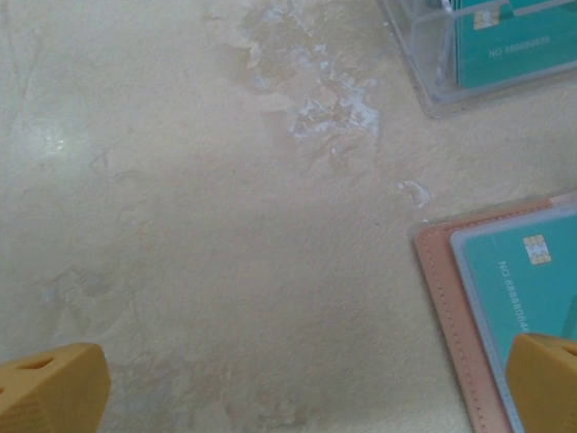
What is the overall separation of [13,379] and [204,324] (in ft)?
0.31

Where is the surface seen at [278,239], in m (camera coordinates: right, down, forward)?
(-0.004, 0.010, 0.174)

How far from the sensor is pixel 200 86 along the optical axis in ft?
0.65

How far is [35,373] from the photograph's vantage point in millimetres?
77

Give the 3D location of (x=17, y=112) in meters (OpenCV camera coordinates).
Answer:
(-0.135, -0.052, 0.201)

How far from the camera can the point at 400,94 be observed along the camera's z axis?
0.19 m

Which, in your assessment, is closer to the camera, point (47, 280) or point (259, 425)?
point (259, 425)

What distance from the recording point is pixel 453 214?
17.0 cm

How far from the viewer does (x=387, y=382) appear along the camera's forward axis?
0.15 meters

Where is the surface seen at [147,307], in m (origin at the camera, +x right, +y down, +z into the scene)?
(-0.059, 0.038, 0.170)

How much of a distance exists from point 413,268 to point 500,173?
0.06 m

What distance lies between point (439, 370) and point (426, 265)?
41mm

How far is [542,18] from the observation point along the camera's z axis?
0.16 metres

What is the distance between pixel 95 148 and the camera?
0.19 meters

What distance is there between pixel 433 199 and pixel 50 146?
0.591 ft

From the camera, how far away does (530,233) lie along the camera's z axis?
0.16 m

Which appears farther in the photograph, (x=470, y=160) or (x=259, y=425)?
(x=470, y=160)

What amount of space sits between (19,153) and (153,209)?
2.96 inches

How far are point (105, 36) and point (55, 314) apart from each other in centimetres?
14.0

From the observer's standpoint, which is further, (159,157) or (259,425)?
(159,157)

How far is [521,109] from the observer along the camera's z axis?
0.18 meters
